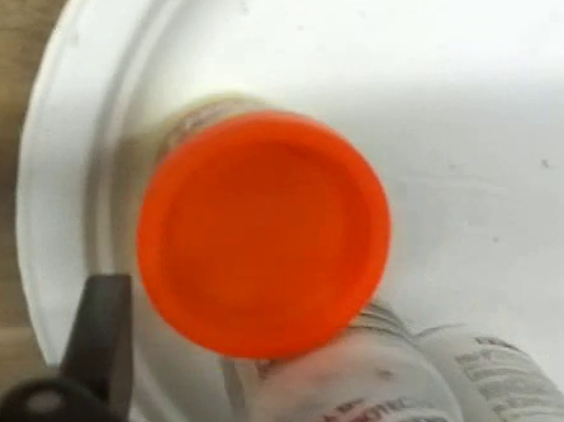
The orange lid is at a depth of 18 centimeters.
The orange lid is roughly 5 centimeters across.
